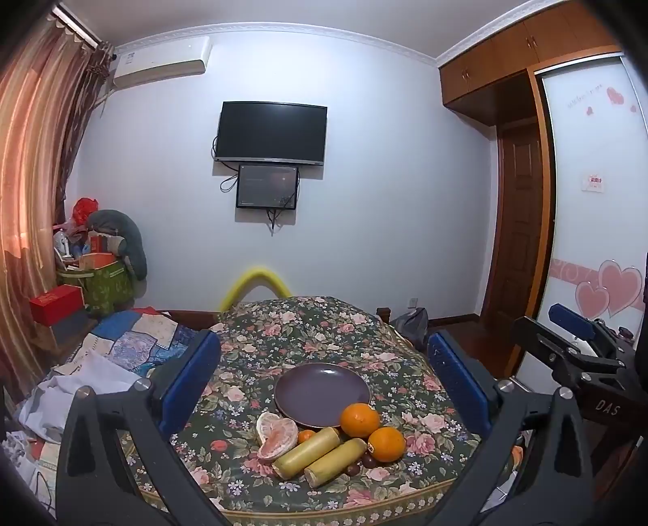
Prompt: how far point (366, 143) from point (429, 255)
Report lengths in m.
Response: Just about 1.04 m.

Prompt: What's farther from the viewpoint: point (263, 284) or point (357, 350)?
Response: Point (263, 284) is further away.

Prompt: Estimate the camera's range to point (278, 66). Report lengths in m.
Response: Somewhere near 1.40 m.

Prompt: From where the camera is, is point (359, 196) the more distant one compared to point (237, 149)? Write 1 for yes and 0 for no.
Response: 1

